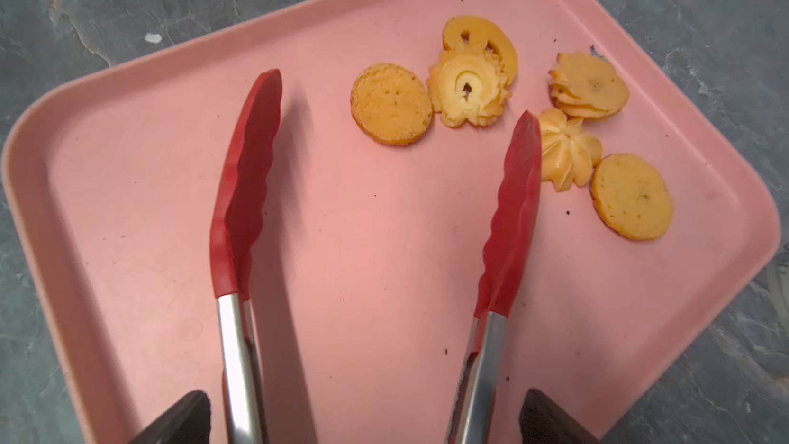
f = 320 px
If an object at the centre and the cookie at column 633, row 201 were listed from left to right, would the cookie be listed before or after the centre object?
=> after
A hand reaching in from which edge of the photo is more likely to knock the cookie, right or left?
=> right
